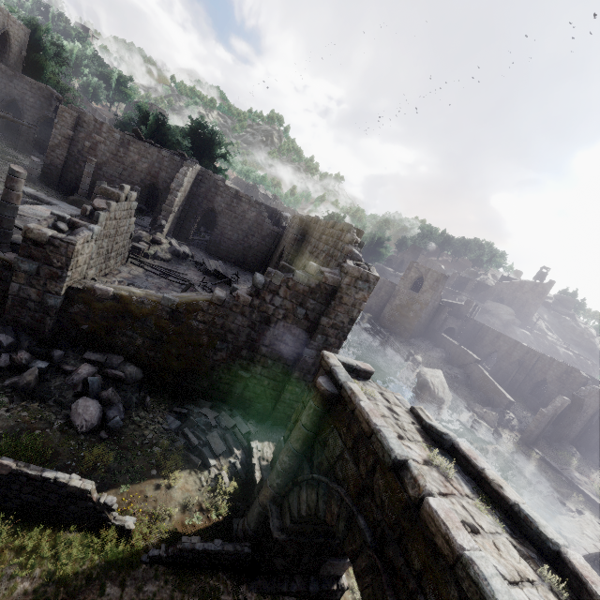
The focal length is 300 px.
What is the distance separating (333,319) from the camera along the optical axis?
38.0 feet

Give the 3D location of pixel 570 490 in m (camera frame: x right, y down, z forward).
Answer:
(22.48, 15.86, 24.94)

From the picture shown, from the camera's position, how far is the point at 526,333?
6838 cm

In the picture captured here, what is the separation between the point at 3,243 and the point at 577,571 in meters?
18.0

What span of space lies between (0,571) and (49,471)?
1523mm

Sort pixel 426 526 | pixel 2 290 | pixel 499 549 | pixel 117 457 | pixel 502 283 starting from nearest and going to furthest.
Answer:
pixel 426 526
pixel 499 549
pixel 117 457
pixel 2 290
pixel 502 283

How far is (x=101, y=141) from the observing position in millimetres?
24875

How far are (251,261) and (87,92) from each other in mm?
84483

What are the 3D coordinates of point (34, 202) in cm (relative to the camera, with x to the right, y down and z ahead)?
(-1783, -657, 2012)

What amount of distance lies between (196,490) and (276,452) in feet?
8.90

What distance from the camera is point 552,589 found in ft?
13.4

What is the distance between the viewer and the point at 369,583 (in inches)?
180

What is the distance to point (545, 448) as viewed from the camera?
29.7 m

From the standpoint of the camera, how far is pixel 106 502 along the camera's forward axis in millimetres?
6508

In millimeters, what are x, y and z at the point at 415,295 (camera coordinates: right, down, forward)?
(18006, -656, 46656)

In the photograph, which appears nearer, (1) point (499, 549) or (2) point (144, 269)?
(1) point (499, 549)

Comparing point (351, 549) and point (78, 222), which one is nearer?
point (351, 549)

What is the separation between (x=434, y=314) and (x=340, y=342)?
41.1m

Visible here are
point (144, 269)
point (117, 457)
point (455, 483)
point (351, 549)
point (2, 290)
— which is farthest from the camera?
point (144, 269)

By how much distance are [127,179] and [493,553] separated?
31.5 m

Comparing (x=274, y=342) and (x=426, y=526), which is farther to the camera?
(x=274, y=342)

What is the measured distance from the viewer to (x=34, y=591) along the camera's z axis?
5145mm

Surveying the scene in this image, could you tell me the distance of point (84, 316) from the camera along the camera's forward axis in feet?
33.4
